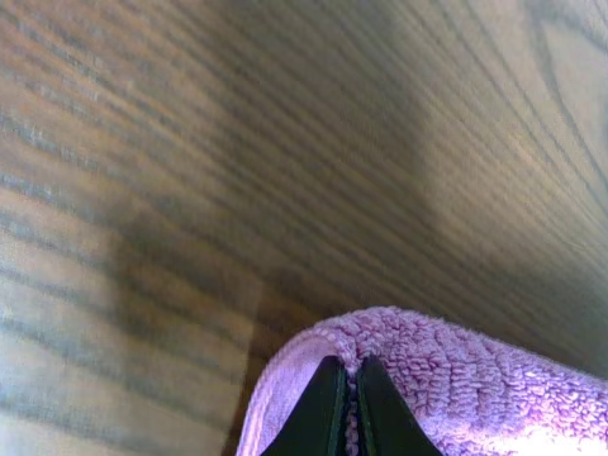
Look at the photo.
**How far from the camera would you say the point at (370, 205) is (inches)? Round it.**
about 6 inches

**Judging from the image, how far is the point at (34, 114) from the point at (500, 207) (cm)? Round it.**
about 18 centimeters

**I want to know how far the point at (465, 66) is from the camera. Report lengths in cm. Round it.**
about 17 centimeters

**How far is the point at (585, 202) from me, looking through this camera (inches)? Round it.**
about 9 inches

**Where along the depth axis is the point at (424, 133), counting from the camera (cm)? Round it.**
about 16 centimeters

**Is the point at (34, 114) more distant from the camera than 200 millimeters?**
no

